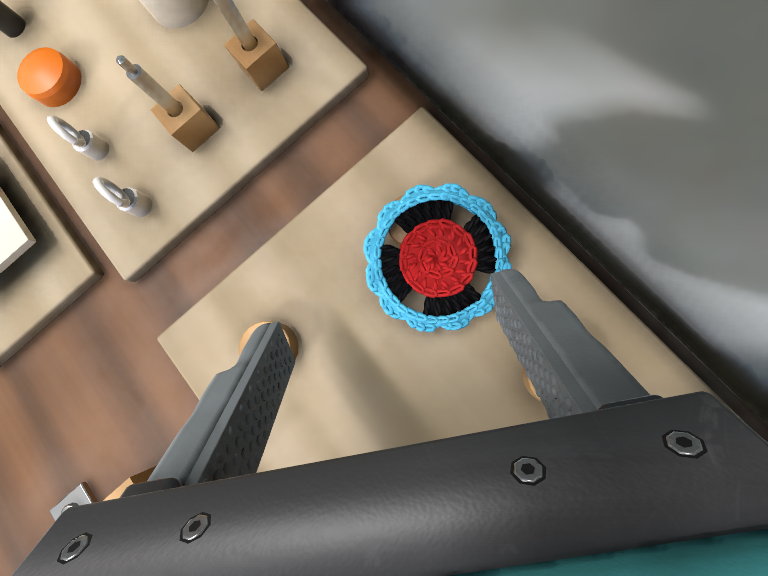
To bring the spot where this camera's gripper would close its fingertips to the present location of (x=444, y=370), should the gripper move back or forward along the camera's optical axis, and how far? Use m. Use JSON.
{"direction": "forward", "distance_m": 0.044}

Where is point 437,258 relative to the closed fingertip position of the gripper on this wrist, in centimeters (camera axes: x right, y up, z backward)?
(2.5, 2.7, -3.9)

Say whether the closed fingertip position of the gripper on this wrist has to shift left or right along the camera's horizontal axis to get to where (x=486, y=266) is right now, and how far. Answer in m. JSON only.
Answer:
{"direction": "right", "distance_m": 0.049}

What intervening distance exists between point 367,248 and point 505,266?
6.8 cm

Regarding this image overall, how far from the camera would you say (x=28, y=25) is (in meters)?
0.264

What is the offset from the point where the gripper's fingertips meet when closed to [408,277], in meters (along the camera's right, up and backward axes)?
(0.011, 0.017, -0.040)

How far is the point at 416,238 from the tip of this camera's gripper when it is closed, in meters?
0.055

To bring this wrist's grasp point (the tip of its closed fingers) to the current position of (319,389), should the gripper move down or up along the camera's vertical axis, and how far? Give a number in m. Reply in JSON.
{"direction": "down", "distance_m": 0.041}

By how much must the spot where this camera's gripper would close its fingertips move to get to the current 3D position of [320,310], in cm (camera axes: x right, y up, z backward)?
(-3.6, 0.0, -5.7)

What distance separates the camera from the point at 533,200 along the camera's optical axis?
8.36 inches

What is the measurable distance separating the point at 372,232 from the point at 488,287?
63 millimetres

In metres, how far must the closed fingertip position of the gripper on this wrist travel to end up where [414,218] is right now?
0.061

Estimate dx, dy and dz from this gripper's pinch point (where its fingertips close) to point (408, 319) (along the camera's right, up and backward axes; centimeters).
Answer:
(1.1, -0.3, -4.1)

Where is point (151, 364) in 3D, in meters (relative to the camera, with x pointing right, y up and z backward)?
(-0.135, -0.045, -0.227)

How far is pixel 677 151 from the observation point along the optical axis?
0.425ft

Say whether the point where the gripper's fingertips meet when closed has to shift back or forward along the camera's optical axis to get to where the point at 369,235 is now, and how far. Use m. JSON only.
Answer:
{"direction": "forward", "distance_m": 0.038}

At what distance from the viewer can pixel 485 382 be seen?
7.59 inches

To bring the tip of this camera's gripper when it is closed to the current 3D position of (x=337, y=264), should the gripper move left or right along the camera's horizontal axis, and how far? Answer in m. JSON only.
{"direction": "left", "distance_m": 0.027}

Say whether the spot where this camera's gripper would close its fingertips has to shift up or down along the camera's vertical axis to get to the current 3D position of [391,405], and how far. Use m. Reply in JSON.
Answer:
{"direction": "down", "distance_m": 0.047}

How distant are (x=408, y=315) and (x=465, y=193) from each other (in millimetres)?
66
